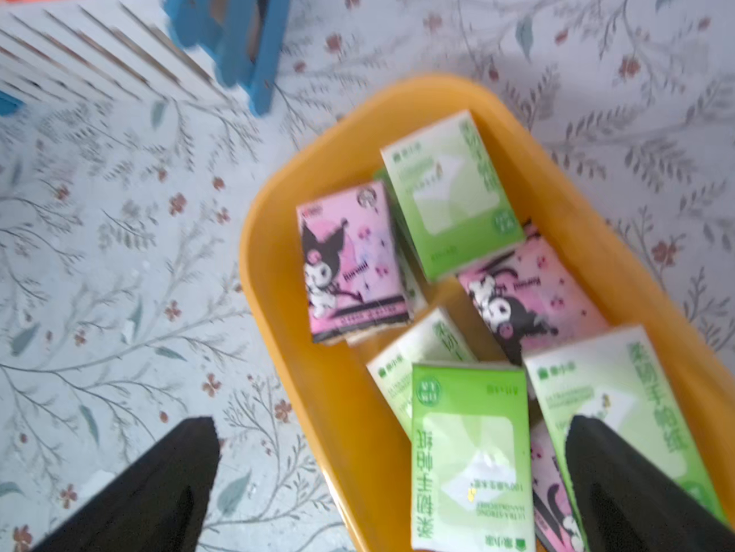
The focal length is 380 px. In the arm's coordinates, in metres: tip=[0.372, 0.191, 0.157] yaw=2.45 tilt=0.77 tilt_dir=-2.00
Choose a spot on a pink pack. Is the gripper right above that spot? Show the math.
Pink pack: pixel (352, 270)
Going straight down, the gripper lands at: (438, 397)
Offset right in the image: about -0.042 m
Offset up in the image: about 0.056 m
Image right, in the arm's axes = (cos(yaw), sin(yaw)) = (cos(2.45), sin(2.45)) = (-0.770, 0.638)
Image up, in the arm's axes = (-sin(yaw), cos(yaw)) = (-0.638, -0.770)
Move = offset right * image right + offset up * image up = -0.042 * (-0.770, 0.638) + 0.056 * (-0.638, -0.770) = (-0.003, -0.070) m
New position = tip + move = (0.372, 0.191) + (-0.003, -0.070) = (0.369, 0.121) m
Length of the move = sqrt((-0.003)^2 + (-0.070)^2) = 0.070 m
Lined up (within 0.02 m)? 0.070 >= 0.02, so no
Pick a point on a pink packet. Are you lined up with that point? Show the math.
Pink packet: pixel (556, 524)
Going straight down, the gripper lands at: (438, 397)
Offset right in the image: about 0.050 m
Offset up in the image: about -0.053 m
Image right, in the arm's axes = (cos(yaw), sin(yaw)) = (cos(2.45), sin(2.45)) = (-0.770, 0.638)
Image up, in the arm's axes = (-sin(yaw), cos(yaw)) = (-0.638, -0.770)
Move = offset right * image right + offset up * image up = 0.050 * (-0.770, 0.638) + (-0.053) * (-0.638, -0.770) = (-0.005, 0.073) m
New position = tip + move = (0.372, 0.191) + (-0.005, 0.073) = (0.367, 0.264) m
Length of the move = sqrt((-0.005)^2 + 0.073^2) = 0.073 m
Lined up (within 0.02 m)? 0.073 >= 0.02, so no
